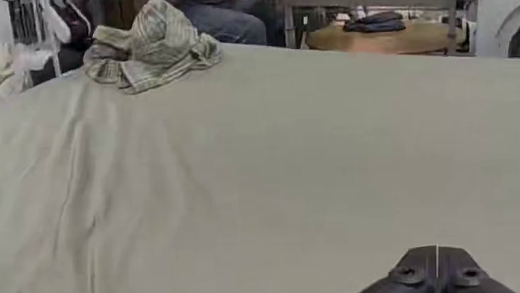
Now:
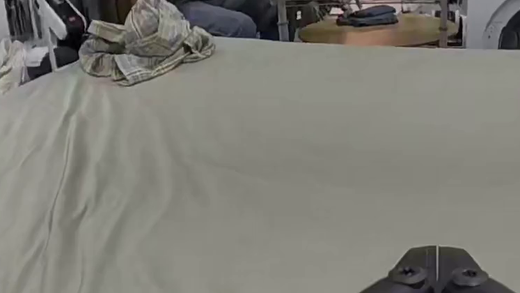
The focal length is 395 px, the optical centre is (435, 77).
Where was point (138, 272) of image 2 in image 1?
out of view
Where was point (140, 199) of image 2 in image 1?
[150, 215]
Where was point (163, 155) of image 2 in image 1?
[174, 169]
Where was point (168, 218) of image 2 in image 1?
[181, 237]
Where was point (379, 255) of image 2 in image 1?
hidden
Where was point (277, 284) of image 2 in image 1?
out of view
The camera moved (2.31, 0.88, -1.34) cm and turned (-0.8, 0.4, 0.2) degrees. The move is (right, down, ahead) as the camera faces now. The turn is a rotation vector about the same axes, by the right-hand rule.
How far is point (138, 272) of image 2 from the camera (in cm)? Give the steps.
Same point in image 1: out of view, so can't triangulate
Estimated depth ≈ 25.6 cm
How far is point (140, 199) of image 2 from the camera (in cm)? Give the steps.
Same point in image 1: (150, 215)
Lens distortion: too large to triangulate
Estimated depth ≈ 35.1 cm
